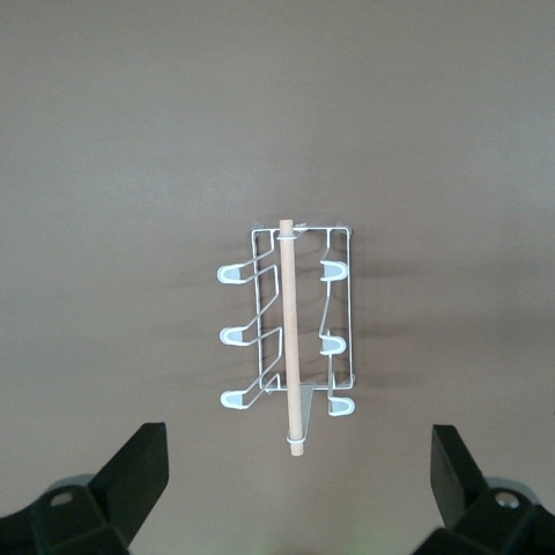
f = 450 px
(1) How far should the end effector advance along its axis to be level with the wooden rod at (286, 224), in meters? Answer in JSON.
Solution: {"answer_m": 0.283}
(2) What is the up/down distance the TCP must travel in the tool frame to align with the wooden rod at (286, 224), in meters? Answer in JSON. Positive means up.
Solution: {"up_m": 0.094}
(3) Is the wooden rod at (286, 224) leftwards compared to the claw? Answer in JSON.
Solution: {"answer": true}
